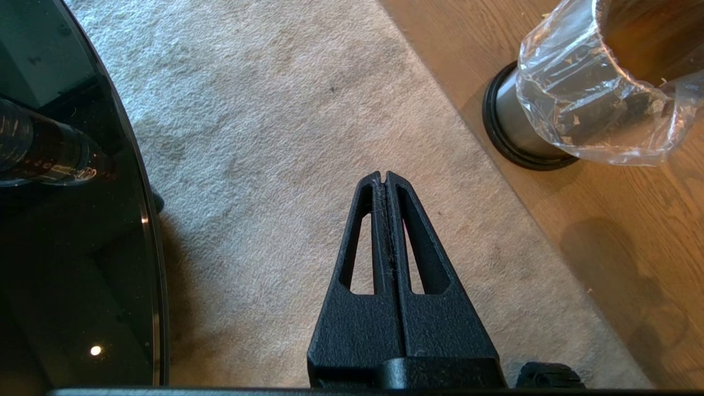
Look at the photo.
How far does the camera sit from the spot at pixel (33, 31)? 23.7 centimeters
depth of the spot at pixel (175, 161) 69.3 centimeters
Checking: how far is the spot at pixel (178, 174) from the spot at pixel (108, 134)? 49.2 centimeters
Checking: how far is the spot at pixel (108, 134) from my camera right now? 23.1 centimeters
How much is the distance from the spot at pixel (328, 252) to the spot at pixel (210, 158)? 29.3 centimeters
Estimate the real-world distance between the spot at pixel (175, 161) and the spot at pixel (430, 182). 49.7 centimeters
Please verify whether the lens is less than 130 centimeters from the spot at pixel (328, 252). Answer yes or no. Yes
